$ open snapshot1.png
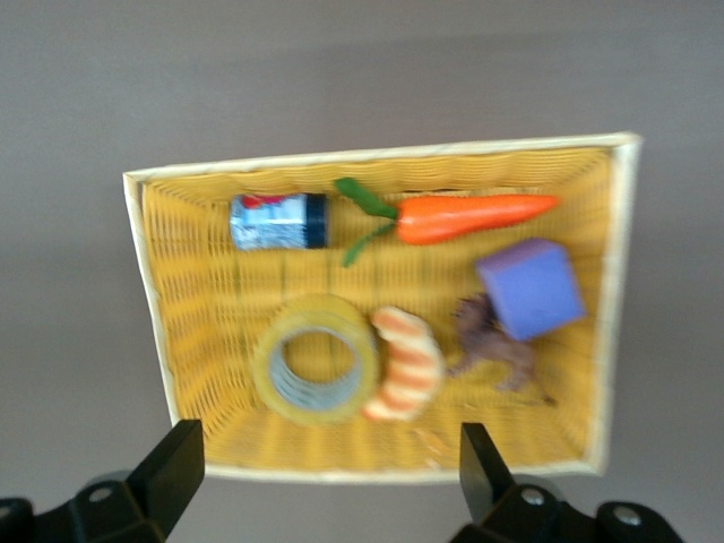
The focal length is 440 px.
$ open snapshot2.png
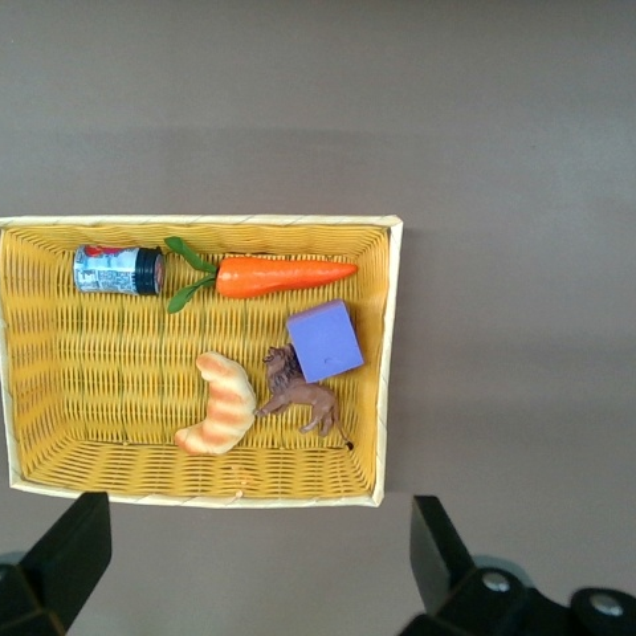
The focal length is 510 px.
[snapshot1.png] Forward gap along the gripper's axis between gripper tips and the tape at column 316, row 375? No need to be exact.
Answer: 11 inches
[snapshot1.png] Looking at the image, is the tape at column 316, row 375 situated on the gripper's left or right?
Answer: left
